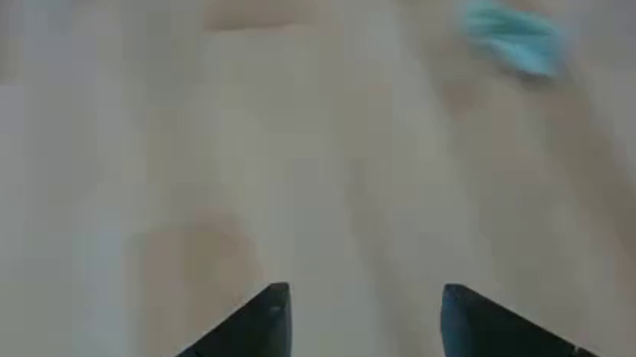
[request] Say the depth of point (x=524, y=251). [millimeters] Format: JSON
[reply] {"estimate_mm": 193}
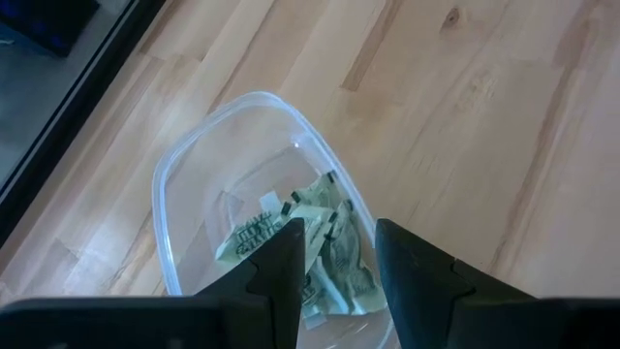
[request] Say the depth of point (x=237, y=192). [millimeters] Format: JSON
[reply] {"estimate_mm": 207}
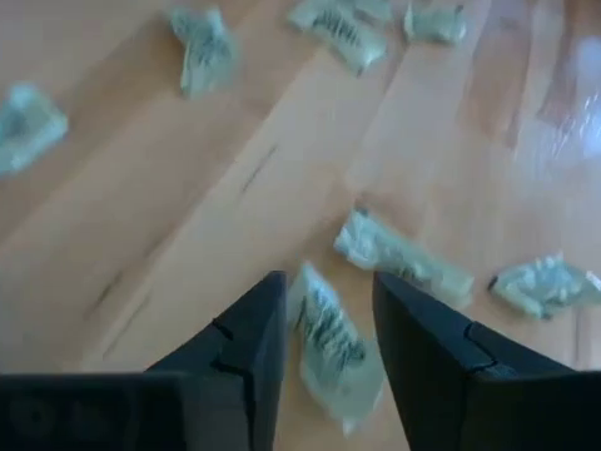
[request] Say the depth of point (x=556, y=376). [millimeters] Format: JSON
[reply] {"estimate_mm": 46}
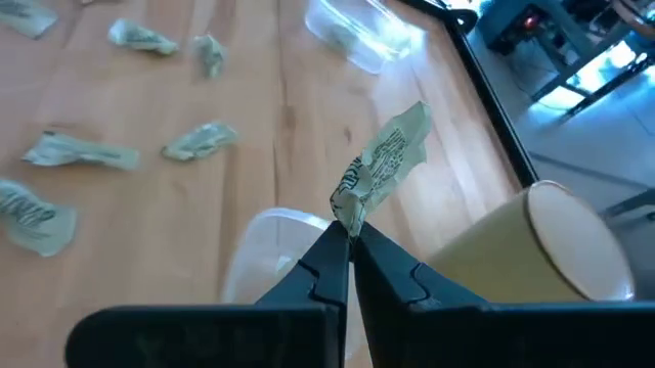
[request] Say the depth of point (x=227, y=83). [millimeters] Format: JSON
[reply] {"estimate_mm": 326}
